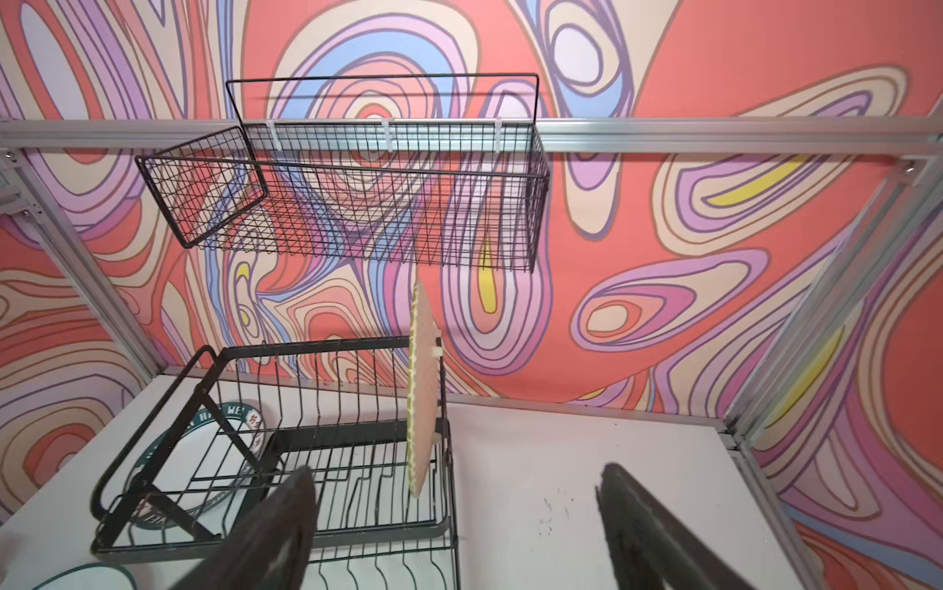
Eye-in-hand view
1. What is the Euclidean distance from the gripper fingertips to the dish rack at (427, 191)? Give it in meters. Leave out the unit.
0.429
